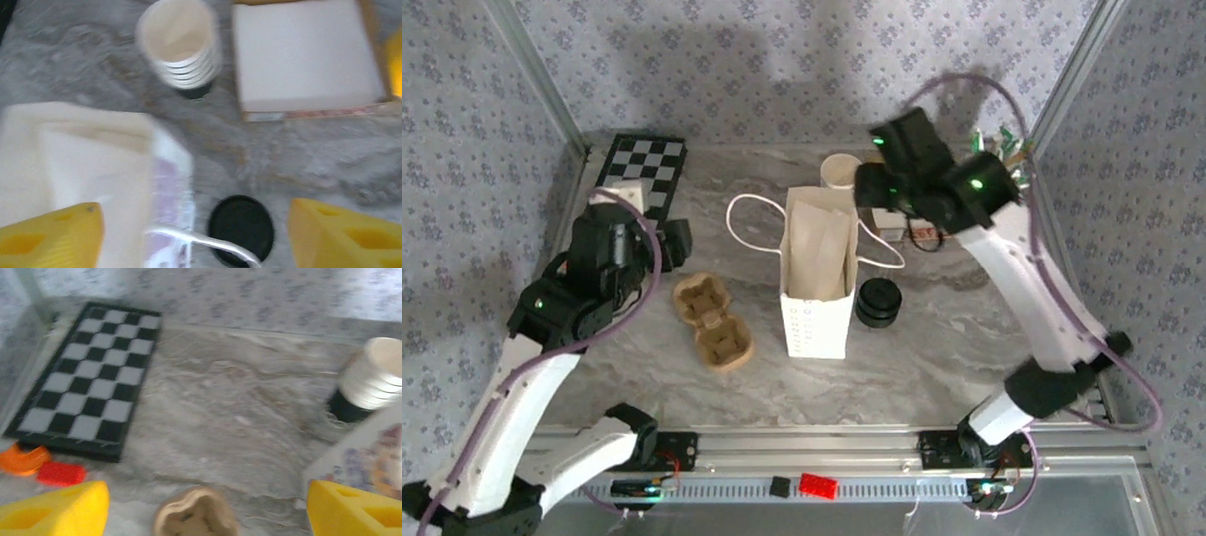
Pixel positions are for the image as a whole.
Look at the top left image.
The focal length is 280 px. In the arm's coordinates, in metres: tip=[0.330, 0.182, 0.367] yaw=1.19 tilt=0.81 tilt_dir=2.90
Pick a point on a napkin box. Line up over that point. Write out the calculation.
Napkin box: at (307, 50)
Spot straight below the gripper: (226, 212)
Error right in the picture: about 0.144 m
Error up in the picture: about 0.244 m
Picture right, in the arm's axes = (cos(yaw), sin(yaw)) = (cos(1.19), sin(1.19)) = (0.372, 0.928)
Picture up, in the arm's axes = (-sin(yaw), cos(yaw)) = (-0.928, 0.372)
Move = error right * picture right + error up * picture up = 0.144 * (0.372, 0.928) + 0.244 * (-0.928, 0.372) = (-0.173, 0.224) m
New position = tip + move = (0.330, 0.182) + (-0.173, 0.224) = (0.157, 0.406) m
Distance to move = sqrt((-0.173)^2 + 0.224^2) = 0.283 m
Already lined up (within 0.02 m)? 0.283 >= 0.02, so no
